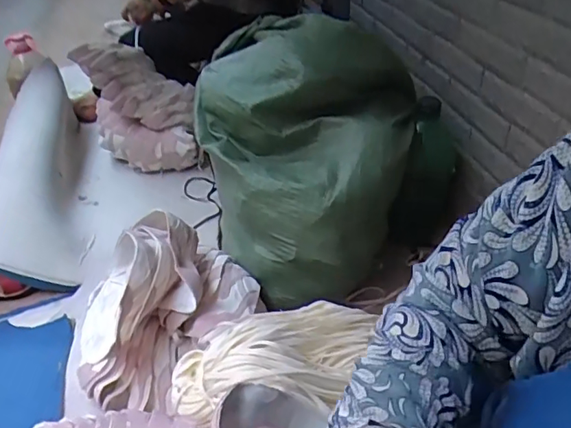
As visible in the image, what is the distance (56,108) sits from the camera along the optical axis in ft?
5.68

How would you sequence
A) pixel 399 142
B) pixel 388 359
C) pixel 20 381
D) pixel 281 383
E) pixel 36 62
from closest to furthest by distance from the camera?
pixel 388 359 → pixel 281 383 → pixel 20 381 → pixel 399 142 → pixel 36 62

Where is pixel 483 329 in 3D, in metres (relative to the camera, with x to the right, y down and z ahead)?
(0.122, 0.071, 0.322)

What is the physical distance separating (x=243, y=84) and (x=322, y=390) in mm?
627

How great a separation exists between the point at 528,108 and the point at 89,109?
163.4 cm

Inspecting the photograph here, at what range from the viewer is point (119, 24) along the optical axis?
173.6 centimetres

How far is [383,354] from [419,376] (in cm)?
2.5

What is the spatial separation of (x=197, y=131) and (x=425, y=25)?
66.1cm

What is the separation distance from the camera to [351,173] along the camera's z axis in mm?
990

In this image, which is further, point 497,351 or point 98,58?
point 98,58

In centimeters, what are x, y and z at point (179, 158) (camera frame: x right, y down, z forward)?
(-32.6, -17.2, 160.9)

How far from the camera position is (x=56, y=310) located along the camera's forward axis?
115.5 cm

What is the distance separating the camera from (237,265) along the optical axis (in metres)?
1.03

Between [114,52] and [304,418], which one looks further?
[114,52]

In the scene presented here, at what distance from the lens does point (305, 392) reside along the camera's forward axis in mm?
655

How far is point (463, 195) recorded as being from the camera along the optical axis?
1175 millimetres

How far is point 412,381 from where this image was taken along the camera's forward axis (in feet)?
1.02

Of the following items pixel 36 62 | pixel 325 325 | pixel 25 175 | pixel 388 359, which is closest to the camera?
pixel 388 359

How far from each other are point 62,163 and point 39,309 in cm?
54.6

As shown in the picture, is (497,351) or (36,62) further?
(36,62)

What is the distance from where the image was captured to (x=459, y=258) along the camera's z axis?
0.33 m

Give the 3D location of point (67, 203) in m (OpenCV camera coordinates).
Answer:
(-0.621, -0.030, 1.489)

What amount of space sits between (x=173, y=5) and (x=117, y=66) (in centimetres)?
40.1
